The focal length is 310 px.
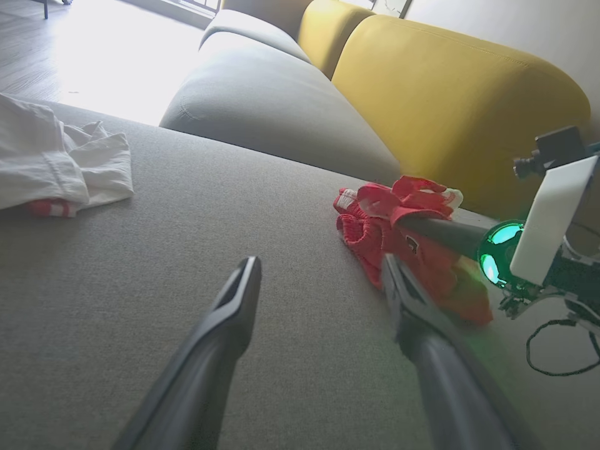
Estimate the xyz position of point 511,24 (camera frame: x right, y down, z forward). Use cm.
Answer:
(69.9, -66.6, 96.4)

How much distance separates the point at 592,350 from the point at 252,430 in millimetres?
430

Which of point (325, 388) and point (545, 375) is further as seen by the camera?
point (545, 375)

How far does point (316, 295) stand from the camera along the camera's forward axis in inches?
9.99

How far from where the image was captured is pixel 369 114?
109.7cm

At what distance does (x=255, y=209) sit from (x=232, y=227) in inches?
1.63

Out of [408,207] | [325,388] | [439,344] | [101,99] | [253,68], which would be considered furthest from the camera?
[101,99]

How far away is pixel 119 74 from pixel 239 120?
1.34 meters

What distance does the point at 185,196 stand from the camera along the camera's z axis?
302 millimetres

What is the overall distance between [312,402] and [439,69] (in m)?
0.89

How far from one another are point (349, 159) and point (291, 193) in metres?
0.36

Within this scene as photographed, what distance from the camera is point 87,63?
60.53 inches

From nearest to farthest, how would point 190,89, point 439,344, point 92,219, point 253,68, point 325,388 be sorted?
1. point 439,344
2. point 325,388
3. point 92,219
4. point 190,89
5. point 253,68

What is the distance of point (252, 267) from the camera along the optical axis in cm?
9.9

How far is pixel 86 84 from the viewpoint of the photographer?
4.464ft

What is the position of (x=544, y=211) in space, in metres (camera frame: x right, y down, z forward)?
(0.142, -0.008, 0.166)

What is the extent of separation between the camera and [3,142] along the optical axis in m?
0.24

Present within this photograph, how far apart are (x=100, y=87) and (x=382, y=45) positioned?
1199 mm

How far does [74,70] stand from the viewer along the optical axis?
1421 millimetres

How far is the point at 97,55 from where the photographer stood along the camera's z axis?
1662 mm

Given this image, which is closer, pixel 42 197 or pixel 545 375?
pixel 42 197

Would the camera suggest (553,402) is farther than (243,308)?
Yes

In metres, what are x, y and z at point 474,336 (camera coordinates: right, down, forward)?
(0.170, 0.109, 0.281)
